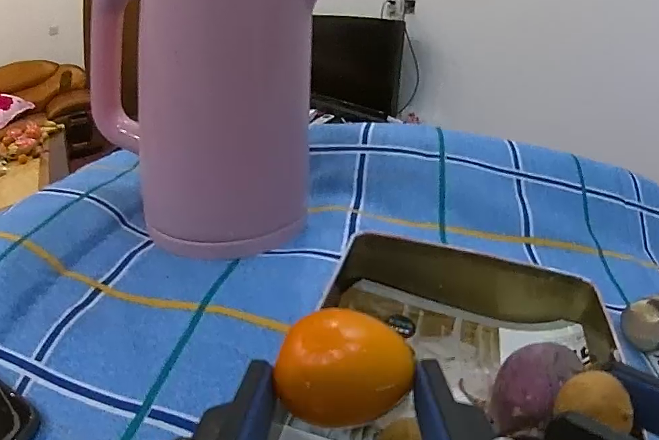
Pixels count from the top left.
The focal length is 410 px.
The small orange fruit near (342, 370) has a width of 0.038 m.
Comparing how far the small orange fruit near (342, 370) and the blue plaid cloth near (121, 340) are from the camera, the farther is the blue plaid cloth.
